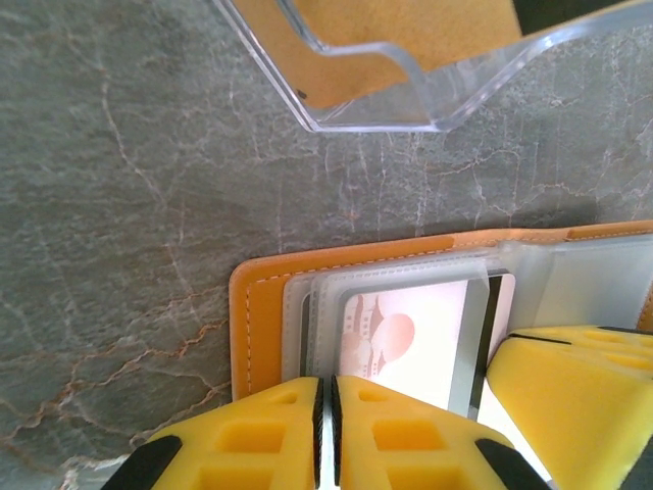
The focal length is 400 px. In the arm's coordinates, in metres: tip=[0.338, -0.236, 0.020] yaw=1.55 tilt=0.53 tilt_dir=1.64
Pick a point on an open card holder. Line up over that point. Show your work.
Open card holder: pixel (260, 327)
Where the gripper would land: (326, 393)
Gap right in the image ≈ -0.012 m
Gap up in the image ≈ 0.020 m
Image right, in the arm's axes = (cos(yaw), sin(yaw)) = (cos(1.55), sin(1.55)) = (0.021, 1.000)
Image up, in the arm's axes = (-sin(yaw), cos(yaw)) = (-1.000, 0.021)
Move = gap right × image right + gap up × image up = -0.012 × (0.021, 1.000) + 0.020 × (-1.000, 0.021) = (-0.020, -0.012) m
Target = tip + move = (0.338, -0.236) + (-0.020, -0.012) = (0.318, -0.248) m
Length of the move = √((-0.020)² + (-0.012)²) = 0.023 m
Lined up to begin with (within 0.02 m)? 0.023 ≥ 0.02, so no
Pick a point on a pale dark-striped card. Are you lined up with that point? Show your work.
Pale dark-striped card: pixel (408, 337)
Where the gripper would land: (326, 393)
Gap right in the image ≈ 0.024 m
Gap up in the image ≈ 0.007 m
Image right, in the arm's axes = (cos(yaw), sin(yaw)) = (cos(1.55), sin(1.55)) = (0.021, 1.000)
Image up, in the arm's axes = (-sin(yaw), cos(yaw)) = (-1.000, 0.021)
Move = gap right × image right + gap up × image up = 0.024 × (0.021, 1.000) + 0.007 × (-1.000, 0.021) = (-0.006, 0.024) m
Target = tip + move = (0.338, -0.236) + (-0.006, 0.024) = (0.332, -0.212) m
Length of the move = √((-0.006)² + 0.024²) = 0.025 m
Lined up (within 0.02 m)? 0.025 ≥ 0.02, so no
